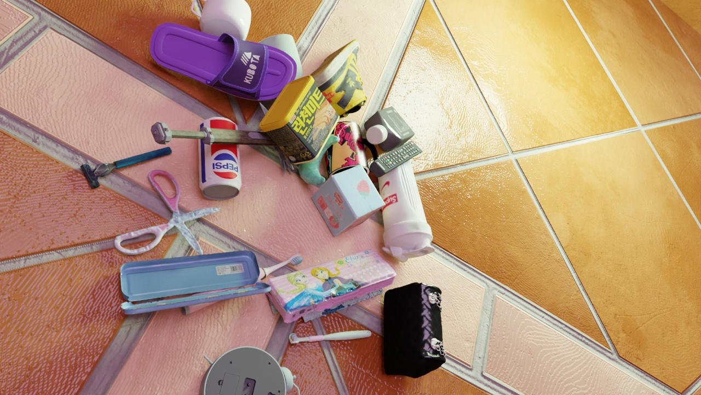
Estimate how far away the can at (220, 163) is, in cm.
87.4
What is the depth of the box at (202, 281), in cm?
75.8
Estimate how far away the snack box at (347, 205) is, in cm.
95.0
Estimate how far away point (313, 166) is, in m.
0.950
